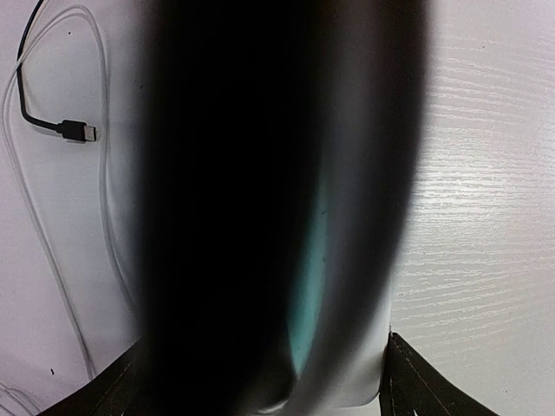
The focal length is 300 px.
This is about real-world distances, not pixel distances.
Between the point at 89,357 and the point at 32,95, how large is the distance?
0.556 ft

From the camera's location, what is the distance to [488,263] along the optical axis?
4.15 inches

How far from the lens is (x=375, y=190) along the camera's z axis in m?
0.114

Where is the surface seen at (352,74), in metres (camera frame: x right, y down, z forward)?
(0.037, -0.057, 0.119)

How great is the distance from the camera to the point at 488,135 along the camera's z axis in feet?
0.357

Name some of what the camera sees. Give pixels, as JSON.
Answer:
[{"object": "strip", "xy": [364, 347]}]

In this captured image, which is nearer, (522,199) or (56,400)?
(522,199)

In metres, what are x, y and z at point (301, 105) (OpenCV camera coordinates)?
(0.014, -0.042, 0.121)

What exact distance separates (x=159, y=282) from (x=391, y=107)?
128mm

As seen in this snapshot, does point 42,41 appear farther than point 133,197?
Yes

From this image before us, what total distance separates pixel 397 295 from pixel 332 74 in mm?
99

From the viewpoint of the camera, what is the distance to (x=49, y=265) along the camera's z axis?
13.3cm

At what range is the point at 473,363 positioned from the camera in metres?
0.102

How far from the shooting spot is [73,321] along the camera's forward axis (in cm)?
12.9

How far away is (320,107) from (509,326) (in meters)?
0.140

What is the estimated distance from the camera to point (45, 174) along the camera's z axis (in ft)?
0.450

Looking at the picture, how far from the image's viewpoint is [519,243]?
10.3cm
